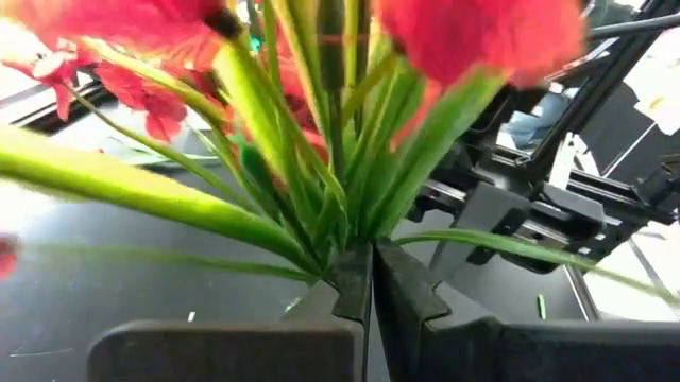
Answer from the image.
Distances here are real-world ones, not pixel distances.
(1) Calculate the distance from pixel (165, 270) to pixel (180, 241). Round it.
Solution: It comes to 4 cm.
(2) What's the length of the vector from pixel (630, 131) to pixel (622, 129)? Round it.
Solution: Estimated: 8 cm.
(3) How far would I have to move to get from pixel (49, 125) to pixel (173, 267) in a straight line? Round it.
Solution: Best guess: 29 cm.
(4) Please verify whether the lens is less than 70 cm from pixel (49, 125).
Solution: yes
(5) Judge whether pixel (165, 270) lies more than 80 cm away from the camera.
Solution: no
